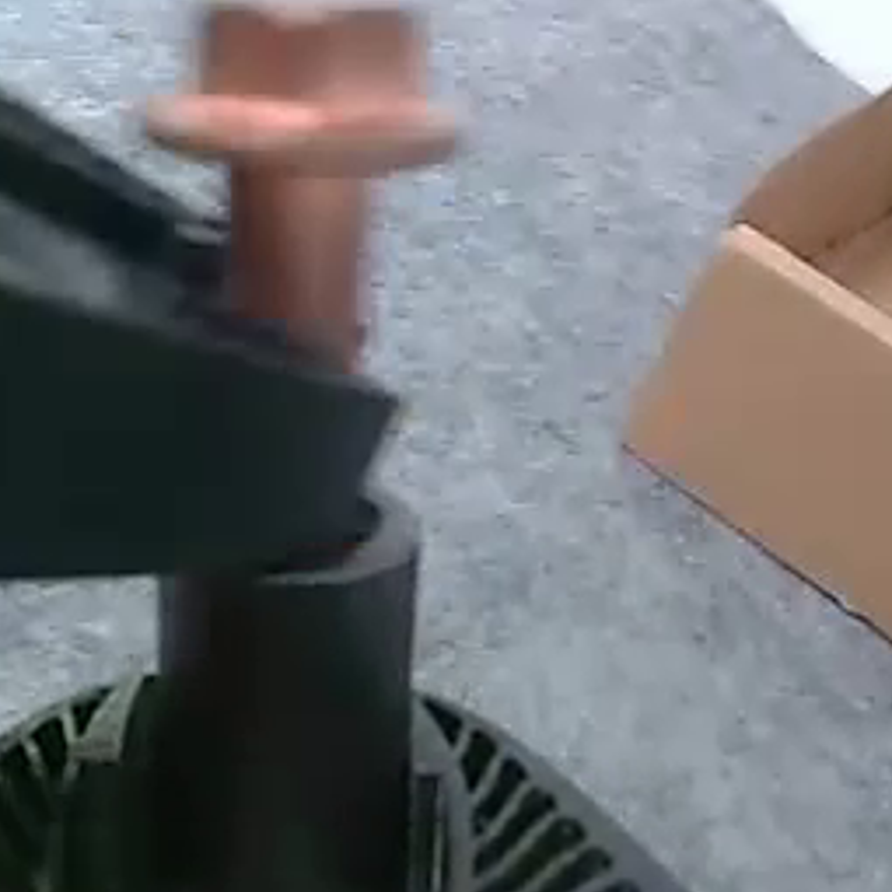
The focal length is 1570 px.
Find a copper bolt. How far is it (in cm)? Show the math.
Pixel: (309, 99)
Opposite edges: (228, 286), (354, 5)
Span in the image = √((354 - 228)² + (286 - 5)²) = 308 px
Physical span ≈ 2.0 cm
Distance = focal length × physical span / span in the image = 1570 × 2.0 / 308 = 10.2 cm
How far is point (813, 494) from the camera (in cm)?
35.4
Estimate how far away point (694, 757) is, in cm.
32.6
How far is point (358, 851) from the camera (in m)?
0.121
